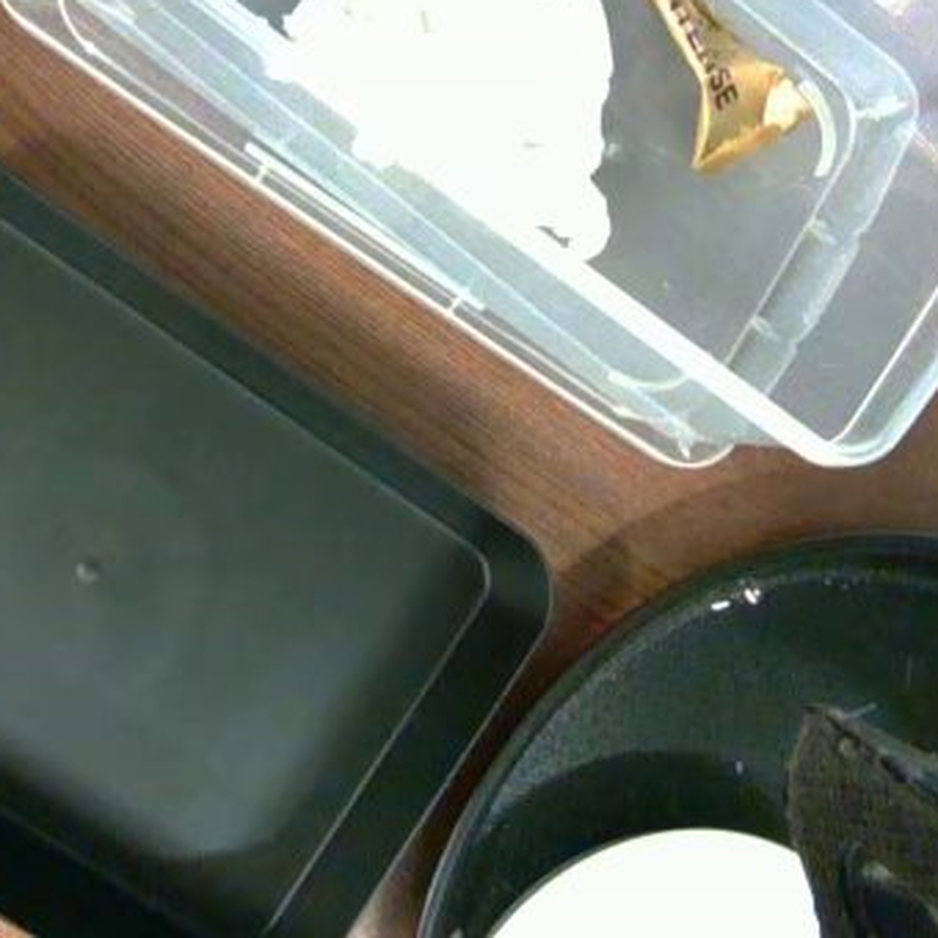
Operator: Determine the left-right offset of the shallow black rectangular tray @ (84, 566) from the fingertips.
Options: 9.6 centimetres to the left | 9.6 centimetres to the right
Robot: 9.6 centimetres to the left
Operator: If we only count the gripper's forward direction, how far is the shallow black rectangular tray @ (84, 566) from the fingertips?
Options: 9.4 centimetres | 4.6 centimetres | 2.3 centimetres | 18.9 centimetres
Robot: 18.9 centimetres
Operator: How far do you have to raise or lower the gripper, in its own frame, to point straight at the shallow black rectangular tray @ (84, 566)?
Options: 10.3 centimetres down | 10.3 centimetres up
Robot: 10.3 centimetres down
